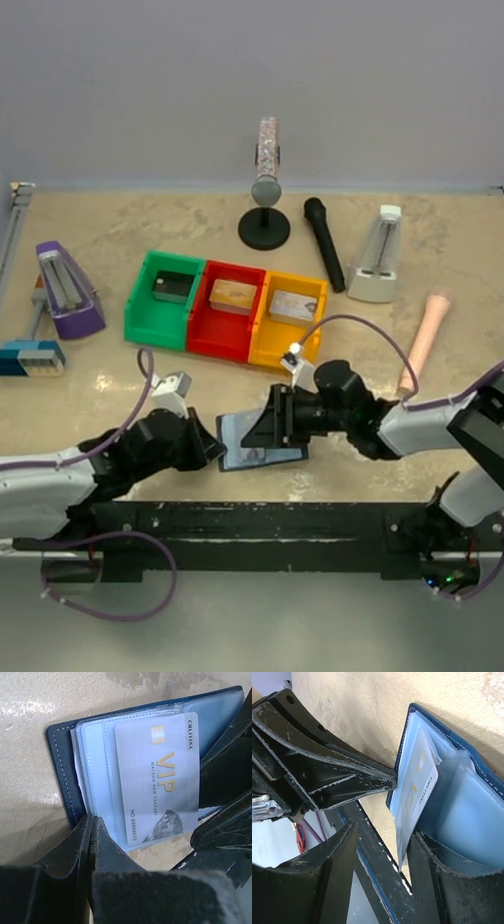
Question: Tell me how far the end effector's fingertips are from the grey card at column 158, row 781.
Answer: 50 mm

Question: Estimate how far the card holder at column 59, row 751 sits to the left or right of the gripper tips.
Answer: left: 17 mm

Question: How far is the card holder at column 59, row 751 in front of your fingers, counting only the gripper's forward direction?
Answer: 20 mm

